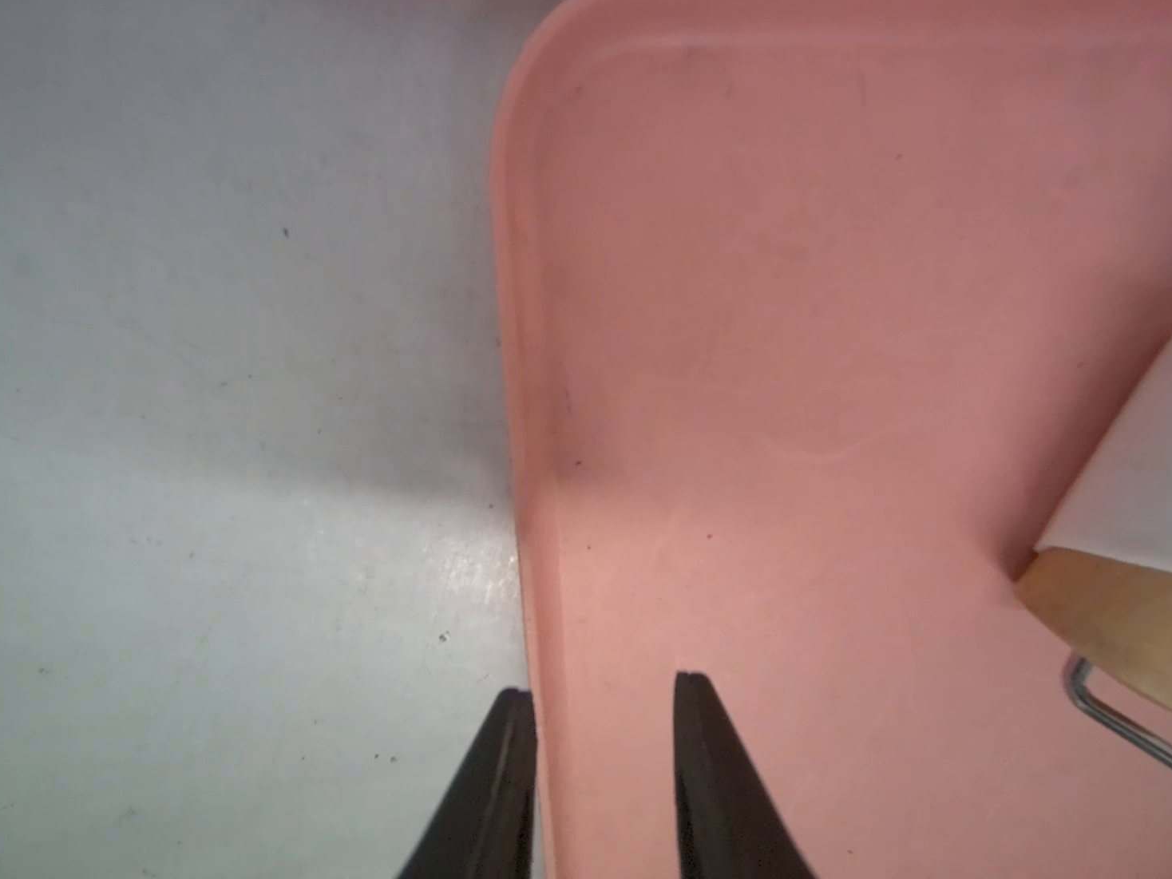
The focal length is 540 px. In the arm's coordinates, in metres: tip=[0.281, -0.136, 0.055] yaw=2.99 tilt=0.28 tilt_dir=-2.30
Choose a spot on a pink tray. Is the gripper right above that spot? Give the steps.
Pink tray: at (875, 205)
Where the gripper would land: (541, 583)
Gap right in the image ≈ 0.075 m
Gap up in the image ≈ 0.082 m
Image right, in the arm's axes = (cos(yaw), sin(yaw)) = (cos(2.99), sin(2.99)) = (-0.989, 0.151)
Image up, in the arm's axes = (-sin(yaw), cos(yaw)) = (-0.151, -0.989)
Move = gap right × image right + gap up × image up = 0.075 × (-0.989, 0.151) + 0.082 × (-0.151, -0.989) = (-0.087, -0.070) m
Target = tip + move = (0.281, -0.136) + (-0.087, -0.070) = (0.194, -0.206) m
Distance to move = √((-0.087)² + (-0.070)²) = 0.112 m
Lined up (within 0.02 m)? 0.112 ≥ 0.02, so no
